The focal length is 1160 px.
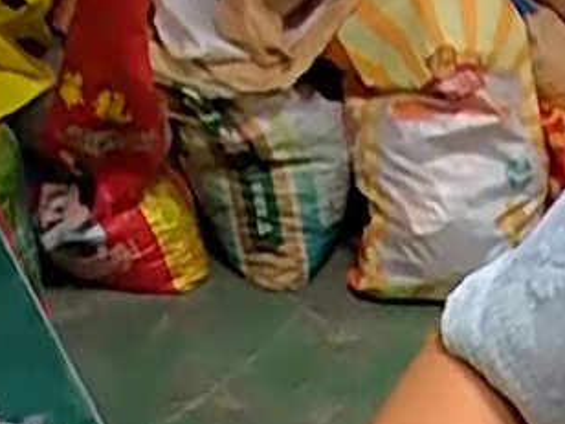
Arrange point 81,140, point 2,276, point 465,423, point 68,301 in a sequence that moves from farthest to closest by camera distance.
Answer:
1. point 68,301
2. point 81,140
3. point 2,276
4. point 465,423

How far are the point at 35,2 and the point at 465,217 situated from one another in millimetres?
833

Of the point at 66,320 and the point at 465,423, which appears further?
the point at 66,320

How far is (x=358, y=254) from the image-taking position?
79.78 inches

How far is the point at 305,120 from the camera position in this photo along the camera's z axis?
6.457 ft

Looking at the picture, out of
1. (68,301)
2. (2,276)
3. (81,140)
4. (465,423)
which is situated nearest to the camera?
(465,423)

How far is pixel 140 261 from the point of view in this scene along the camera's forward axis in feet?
6.57

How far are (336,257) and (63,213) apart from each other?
479 mm

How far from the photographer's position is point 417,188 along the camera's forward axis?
1.89m

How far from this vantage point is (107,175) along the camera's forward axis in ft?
5.99

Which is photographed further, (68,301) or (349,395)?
(68,301)

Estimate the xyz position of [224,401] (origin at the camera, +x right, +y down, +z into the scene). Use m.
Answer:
(-0.086, 0.281, 1.734)

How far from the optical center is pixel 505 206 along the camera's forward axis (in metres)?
1.90

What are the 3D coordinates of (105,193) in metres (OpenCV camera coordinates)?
(-0.280, -0.029, 1.858)

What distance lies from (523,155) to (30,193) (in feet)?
2.62

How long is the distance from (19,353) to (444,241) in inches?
57.54

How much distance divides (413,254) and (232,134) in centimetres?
35.8

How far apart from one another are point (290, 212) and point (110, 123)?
362mm

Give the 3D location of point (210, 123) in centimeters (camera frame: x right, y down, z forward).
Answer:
(-11.7, -14.3, 189.7)

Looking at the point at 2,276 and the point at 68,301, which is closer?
the point at 2,276

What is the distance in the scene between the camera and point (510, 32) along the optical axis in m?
1.93

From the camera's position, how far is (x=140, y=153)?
1.83 m

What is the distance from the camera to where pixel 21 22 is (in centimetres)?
199.4
